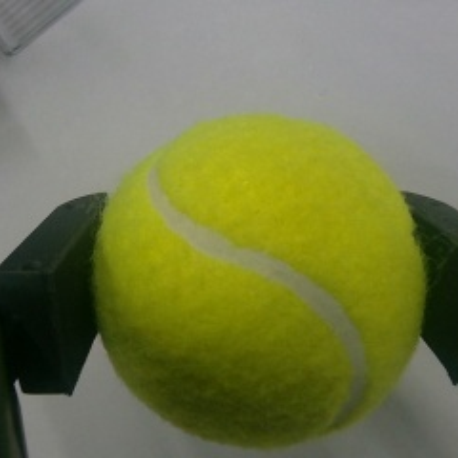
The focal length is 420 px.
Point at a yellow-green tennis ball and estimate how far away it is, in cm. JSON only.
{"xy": [260, 273], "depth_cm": 6.5}
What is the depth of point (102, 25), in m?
0.27
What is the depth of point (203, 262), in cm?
6.7
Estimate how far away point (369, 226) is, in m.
0.07
